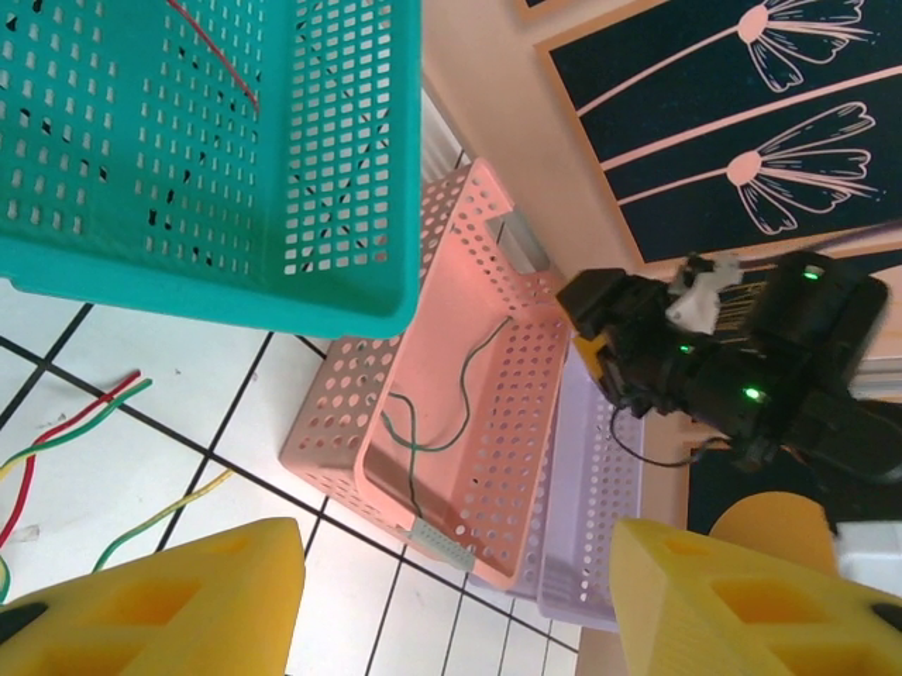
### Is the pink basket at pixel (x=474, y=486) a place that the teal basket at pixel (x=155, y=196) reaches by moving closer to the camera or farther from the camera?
farther

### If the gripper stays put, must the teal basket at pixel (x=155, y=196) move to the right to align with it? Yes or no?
yes

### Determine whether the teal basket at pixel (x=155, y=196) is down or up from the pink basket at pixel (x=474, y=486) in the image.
up

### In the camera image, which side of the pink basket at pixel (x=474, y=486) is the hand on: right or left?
left

